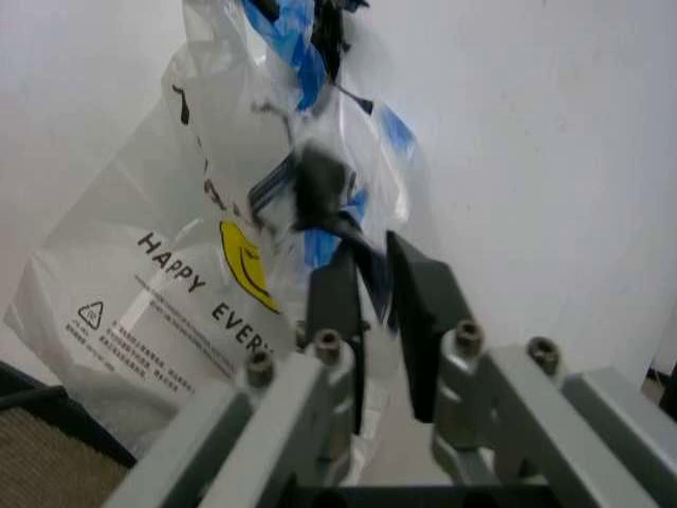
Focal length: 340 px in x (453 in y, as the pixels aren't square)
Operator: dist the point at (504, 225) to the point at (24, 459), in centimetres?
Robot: I'd say 78.6 cm.
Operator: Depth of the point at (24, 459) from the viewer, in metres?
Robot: I'd estimate 0.555 m.
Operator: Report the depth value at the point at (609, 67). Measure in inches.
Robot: It's roughly 16.0 in from the lens.
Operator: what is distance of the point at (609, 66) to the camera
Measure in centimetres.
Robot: The camera is 40.6 cm from the point at (609, 66).
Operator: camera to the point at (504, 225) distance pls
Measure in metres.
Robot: Close to 0.449 m.
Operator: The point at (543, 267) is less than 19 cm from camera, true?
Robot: no
